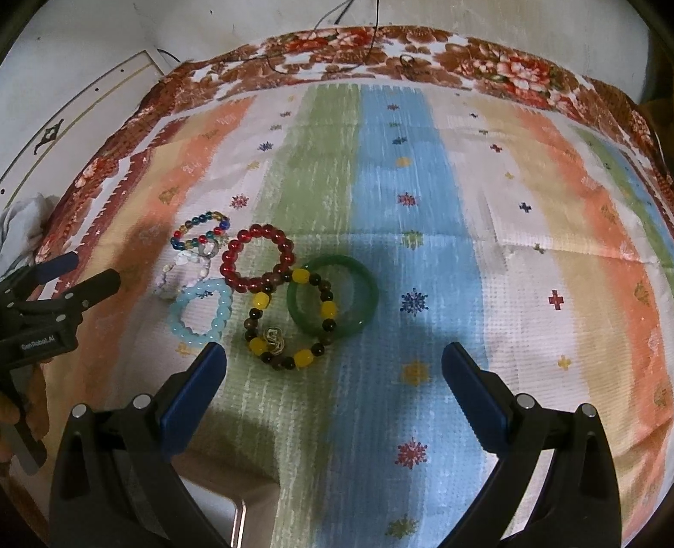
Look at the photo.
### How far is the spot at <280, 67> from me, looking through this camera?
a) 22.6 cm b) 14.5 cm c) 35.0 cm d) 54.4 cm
d) 54.4 cm

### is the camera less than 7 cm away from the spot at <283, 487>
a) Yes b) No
b) No

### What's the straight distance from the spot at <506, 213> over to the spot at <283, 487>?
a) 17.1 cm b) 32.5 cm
b) 32.5 cm

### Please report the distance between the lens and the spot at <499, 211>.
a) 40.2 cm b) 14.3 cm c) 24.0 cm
c) 24.0 cm

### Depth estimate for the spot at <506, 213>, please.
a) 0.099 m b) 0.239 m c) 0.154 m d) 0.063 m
b) 0.239 m

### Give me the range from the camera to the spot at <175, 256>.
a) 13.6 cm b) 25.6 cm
b) 25.6 cm

